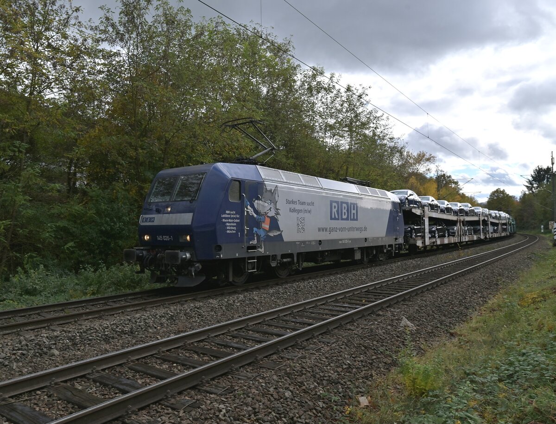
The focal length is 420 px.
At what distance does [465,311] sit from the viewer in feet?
30.8

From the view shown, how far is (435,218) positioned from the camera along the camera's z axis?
26328 millimetres

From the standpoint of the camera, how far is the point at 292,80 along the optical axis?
25375 millimetres

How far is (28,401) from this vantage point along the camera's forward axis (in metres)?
4.26

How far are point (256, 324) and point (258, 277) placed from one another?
6.09 metres

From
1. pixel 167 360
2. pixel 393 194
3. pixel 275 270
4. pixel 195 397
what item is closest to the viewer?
pixel 195 397

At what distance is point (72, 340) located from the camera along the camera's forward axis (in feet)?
21.0

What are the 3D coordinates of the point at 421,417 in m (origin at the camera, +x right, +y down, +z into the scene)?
(1.34, 1.91, 3.93)

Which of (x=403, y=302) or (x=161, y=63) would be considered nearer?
(x=403, y=302)

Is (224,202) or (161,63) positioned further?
(161,63)

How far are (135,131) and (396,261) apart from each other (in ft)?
40.8

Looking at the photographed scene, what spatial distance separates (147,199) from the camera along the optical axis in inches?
448

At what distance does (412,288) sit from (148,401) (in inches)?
322

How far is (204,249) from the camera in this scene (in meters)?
9.94

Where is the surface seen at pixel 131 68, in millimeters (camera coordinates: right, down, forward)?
(-5277, -5177, 15203)

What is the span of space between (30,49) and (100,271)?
250 inches

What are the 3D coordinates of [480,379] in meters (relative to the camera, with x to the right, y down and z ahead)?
(2.28, 1.89, 4.75)

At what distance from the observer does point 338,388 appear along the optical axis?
193 inches

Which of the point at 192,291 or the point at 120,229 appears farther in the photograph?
the point at 120,229

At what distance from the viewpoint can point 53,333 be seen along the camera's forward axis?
21.6ft

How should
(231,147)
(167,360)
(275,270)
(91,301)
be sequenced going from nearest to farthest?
1. (167,360)
2. (91,301)
3. (275,270)
4. (231,147)

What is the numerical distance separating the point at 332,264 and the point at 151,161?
8884 millimetres

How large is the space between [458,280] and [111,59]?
13873mm
